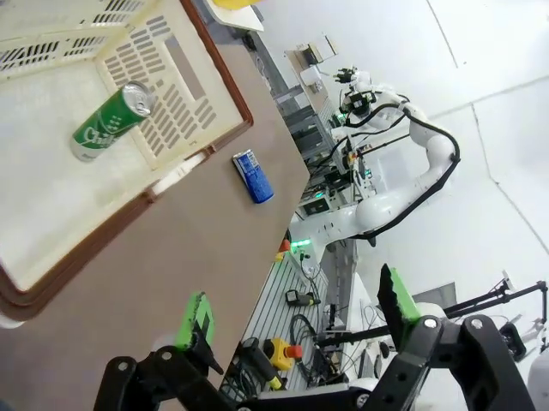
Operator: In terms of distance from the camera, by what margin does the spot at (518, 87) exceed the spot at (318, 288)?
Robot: 1.527 metres
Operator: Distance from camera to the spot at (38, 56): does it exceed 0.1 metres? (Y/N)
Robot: Y
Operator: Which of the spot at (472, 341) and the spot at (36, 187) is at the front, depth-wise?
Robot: The spot at (472, 341)
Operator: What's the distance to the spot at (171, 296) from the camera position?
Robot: 0.454 metres
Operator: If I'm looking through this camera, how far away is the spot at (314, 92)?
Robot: 2.551 metres
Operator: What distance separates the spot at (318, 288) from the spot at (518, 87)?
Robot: 3.767 metres
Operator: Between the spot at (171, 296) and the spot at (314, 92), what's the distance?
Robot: 2.449 metres
